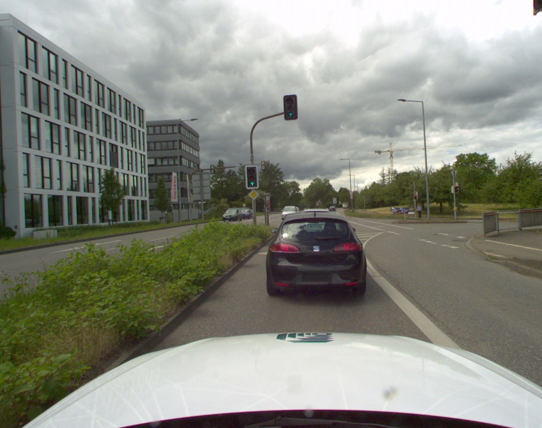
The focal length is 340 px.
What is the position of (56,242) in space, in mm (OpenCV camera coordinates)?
(-9823, 1312, 16734)

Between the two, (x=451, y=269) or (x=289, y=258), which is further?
(x=451, y=269)

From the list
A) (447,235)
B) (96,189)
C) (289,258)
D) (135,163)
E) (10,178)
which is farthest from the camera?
(135,163)

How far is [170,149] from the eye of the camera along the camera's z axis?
240 ft

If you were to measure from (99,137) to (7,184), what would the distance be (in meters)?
13.8

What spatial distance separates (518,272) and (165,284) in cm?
724

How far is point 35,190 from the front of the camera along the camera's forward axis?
106ft

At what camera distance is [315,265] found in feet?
17.3

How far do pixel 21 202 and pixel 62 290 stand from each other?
31.6 metres

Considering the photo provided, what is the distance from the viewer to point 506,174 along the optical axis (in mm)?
44445

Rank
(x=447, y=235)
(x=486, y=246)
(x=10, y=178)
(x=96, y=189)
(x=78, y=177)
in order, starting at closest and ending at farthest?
(x=486, y=246) → (x=447, y=235) → (x=10, y=178) → (x=78, y=177) → (x=96, y=189)

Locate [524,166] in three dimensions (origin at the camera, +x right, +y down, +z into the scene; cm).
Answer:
(3447, -628, 4290)

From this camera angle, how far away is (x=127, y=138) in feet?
162

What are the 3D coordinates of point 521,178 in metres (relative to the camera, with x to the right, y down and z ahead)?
(33.93, -4.70, 42.73)

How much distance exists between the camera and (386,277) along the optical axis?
7128 millimetres

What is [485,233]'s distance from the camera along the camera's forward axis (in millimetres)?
13860

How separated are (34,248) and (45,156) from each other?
2269 cm

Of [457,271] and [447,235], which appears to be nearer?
[457,271]

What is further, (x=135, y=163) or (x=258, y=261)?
(x=135, y=163)

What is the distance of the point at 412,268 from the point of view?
806 cm

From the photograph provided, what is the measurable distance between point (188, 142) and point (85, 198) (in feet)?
133

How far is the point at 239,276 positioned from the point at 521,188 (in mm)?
47784

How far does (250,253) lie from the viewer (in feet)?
35.0
